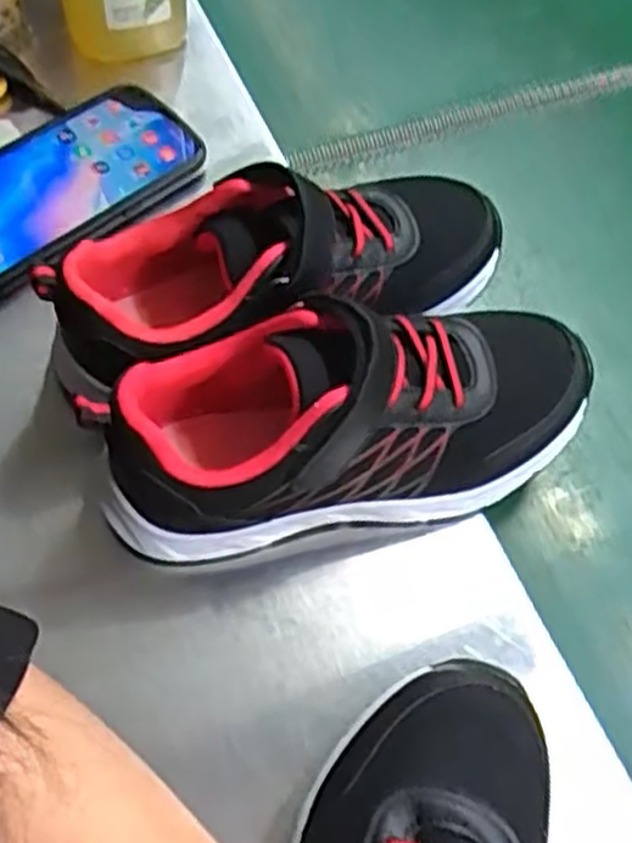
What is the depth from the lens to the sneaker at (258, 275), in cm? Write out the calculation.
Edge pixels: (51, 351), (498, 211)
Actual size across the line of sight ≈ 23.7 cm
Apparent size = √((498 − 51)² + (351 − 211)²) = 468 px
Focal length ≈ 900 px
Depth = focal length × actual size / apparent size = 900 × 23.7 / 468 = 45.6 cm
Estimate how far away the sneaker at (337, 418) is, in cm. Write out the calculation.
Edge pixels: (107, 463), (594, 370)
Actual size across the line of sight ≈ 22.6 cm
Apparent size = √((594 − 107)² + (463 − 370)²) = 496 px
Depth = focal length × actual size / apparent size = 900 × 22.6 / 496 = 41.0 cm
